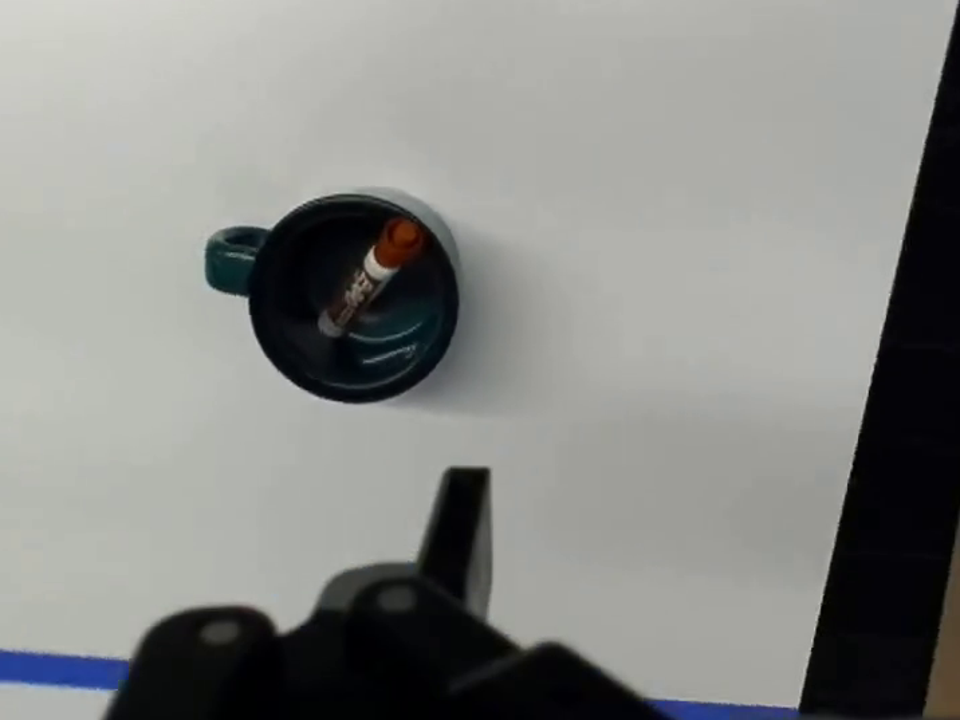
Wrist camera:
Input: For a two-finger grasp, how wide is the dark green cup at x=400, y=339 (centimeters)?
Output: 10.9
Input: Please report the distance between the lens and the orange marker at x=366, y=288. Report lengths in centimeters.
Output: 50.2
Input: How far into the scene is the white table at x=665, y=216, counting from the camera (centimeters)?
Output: 57.6
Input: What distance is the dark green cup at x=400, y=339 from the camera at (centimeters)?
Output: 55.8
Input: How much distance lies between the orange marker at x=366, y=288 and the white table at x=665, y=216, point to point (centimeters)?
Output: 18.4
